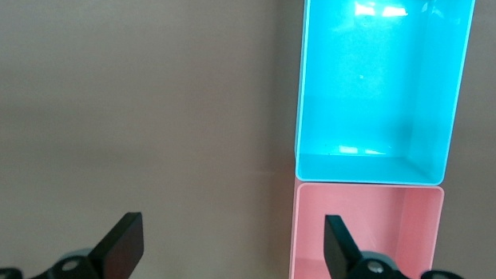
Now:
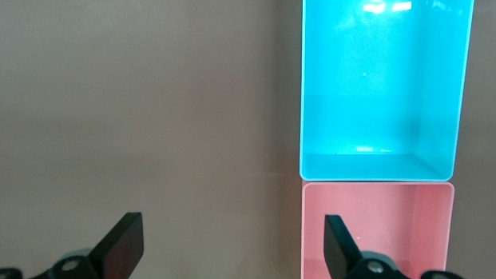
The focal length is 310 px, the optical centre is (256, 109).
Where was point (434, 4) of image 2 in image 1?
[433, 12]
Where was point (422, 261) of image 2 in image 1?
[408, 262]
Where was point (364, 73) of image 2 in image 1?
[361, 76]
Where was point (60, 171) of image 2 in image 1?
[47, 163]
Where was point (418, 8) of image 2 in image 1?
[417, 15]
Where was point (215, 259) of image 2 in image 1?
[204, 256]
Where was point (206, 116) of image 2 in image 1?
[202, 112]
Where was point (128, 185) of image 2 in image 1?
[118, 179]
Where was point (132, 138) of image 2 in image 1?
[124, 132]
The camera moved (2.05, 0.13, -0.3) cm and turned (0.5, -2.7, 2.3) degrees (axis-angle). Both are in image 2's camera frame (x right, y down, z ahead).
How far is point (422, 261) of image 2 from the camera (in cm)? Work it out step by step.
In image 1: (408, 262)
Lens distortion: small
With the camera's turn undone = (408, 262) rotated by (-0.5, 2.7, -2.3) degrees = (434, 263)
Parallax in x = 434 - 422 = 12 px
Pixels from centre = 434 - 256 = 178 px
Depth = (focal length × move right - pixels from centre × move ahead) / parallax = (310 × 2.05 - 178 × (-0.3)) / 12 = (635.5 - (-53.4)) / 12 = 688.9 / 12 = 57.4 cm
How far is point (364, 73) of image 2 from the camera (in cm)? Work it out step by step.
In image 1: (361, 76)
Lens distortion: small
With the camera's turn undone = (361, 76) rotated by (-0.5, 2.7, -2.3) degrees = (376, 74)
Parallax in x = 376 - 364 = 12 px
Pixels from centre = 376 - 256 = 120 px
Depth = (focal length × move right - pixels from centre × move ahead) / parallax = (310 × 2.05 - 120 × (-0.3)) / 12 = (635.5 - (-36)) / 12 = 671.5 / 12 = 56.0 cm
